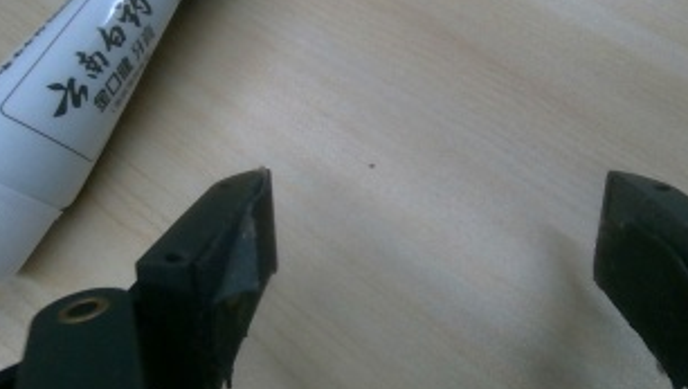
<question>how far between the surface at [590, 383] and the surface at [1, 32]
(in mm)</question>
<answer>Approximately 193 mm.</answer>
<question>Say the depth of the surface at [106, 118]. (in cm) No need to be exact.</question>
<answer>Approximately 12 cm.</answer>
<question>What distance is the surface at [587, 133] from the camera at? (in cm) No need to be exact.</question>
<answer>Approximately 13 cm.</answer>
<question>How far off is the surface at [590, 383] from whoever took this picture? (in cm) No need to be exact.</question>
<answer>Approximately 11 cm.</answer>
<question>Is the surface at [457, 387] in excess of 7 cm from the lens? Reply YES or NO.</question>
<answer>YES.</answer>
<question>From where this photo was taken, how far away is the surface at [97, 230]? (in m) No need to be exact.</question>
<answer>Approximately 0.13 m.</answer>
